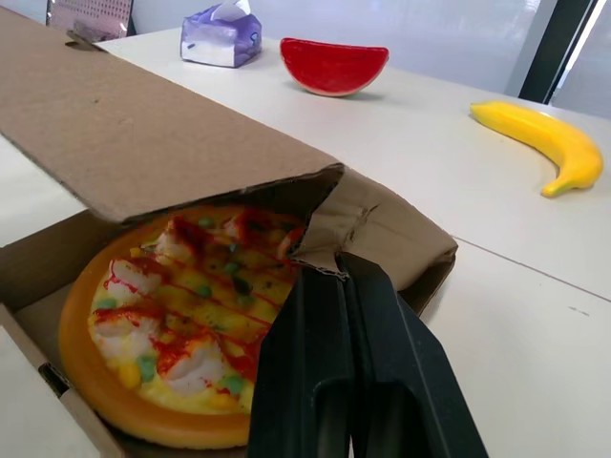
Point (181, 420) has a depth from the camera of 15 cm.
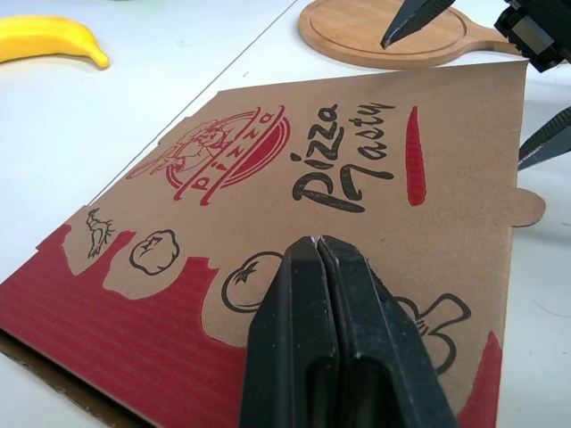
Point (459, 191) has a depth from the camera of 12 cm.
